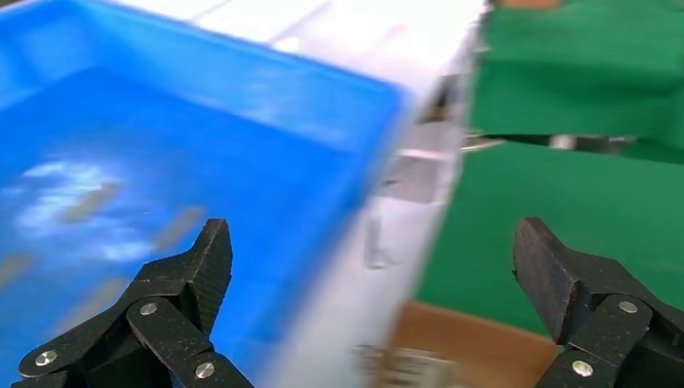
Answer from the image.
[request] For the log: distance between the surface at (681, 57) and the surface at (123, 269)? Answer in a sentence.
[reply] My estimate is 139.8 centimetres.
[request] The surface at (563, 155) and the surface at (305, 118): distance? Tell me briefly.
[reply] roughly 64.8 centimetres
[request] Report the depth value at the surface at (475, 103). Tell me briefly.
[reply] Roughly 132.1 centimetres.
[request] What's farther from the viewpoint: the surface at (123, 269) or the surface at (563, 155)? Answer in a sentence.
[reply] It would be the surface at (563, 155).
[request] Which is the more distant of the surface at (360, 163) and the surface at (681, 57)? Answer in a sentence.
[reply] The surface at (681, 57) is deeper.
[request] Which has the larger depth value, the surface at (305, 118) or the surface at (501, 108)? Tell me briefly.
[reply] The surface at (501, 108), I'd say.
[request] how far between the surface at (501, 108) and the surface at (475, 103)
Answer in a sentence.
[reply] That's roughly 7.8 centimetres.
